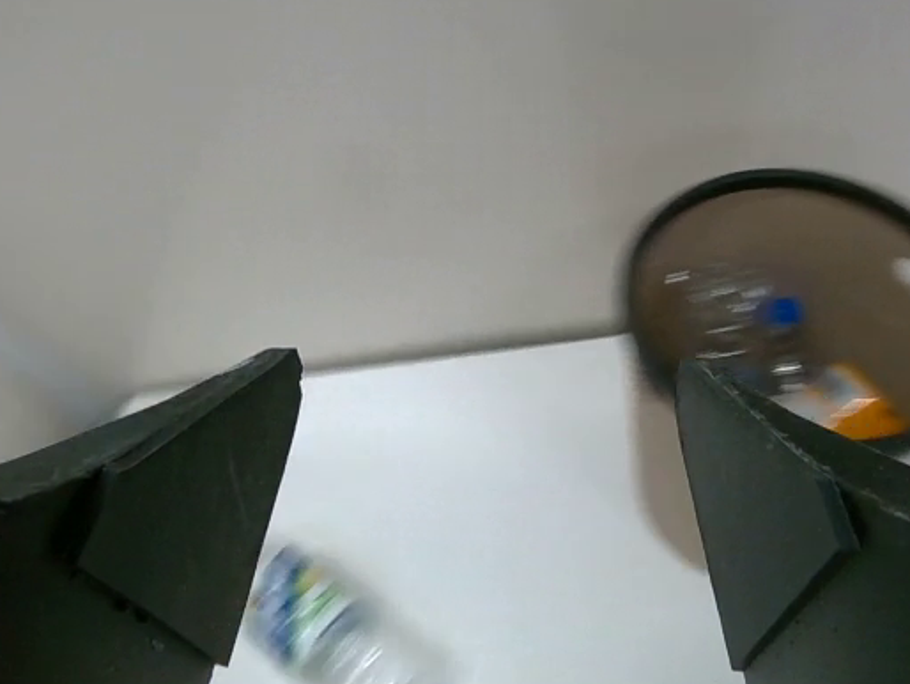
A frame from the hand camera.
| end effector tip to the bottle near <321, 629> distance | 396 millimeters |
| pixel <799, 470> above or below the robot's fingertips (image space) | below |
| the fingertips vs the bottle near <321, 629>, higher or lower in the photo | higher |
